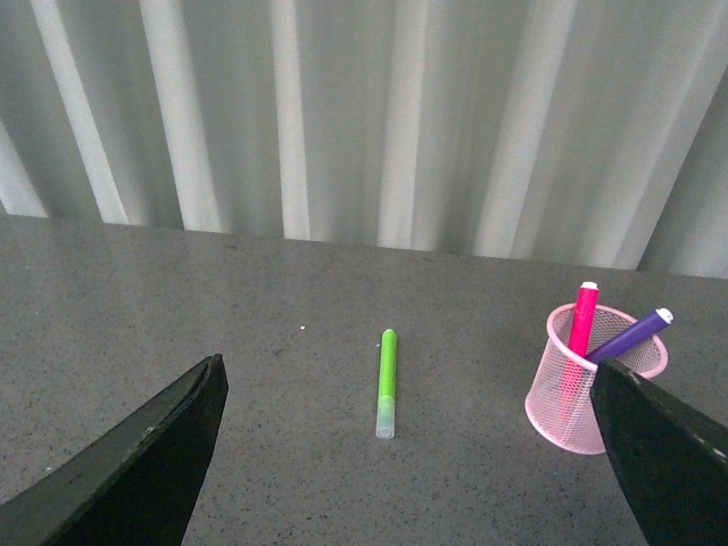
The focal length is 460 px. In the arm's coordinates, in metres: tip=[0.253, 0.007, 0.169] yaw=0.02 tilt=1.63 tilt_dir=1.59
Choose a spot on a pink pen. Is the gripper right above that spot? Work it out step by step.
Pink pen: at (587, 296)
Where the gripper would land: below the image
Error right in the image ~ 0.167 m
Error up in the image ~ 0.225 m
Image right, in the arm's axes = (cos(yaw), sin(yaw)) = (cos(0.02), sin(0.02)) = (1.000, 0.020)
Image up, in the arm's axes = (-sin(yaw), cos(yaw)) = (-0.020, 1.000)
Move = error right * image right + error up * image up = 0.167 * (1.000, 0.020) + 0.225 * (-0.020, 1.000) = (0.163, 0.228) m
Goal = tip + move = (0.253, 0.007) + (0.163, 0.228) = (0.416, 0.235) m
Distance to move = sqrt(0.163**2 + 0.228**2) = 0.280 m
Lined up (within 0.02 m)? 0.280 >= 0.02, so no
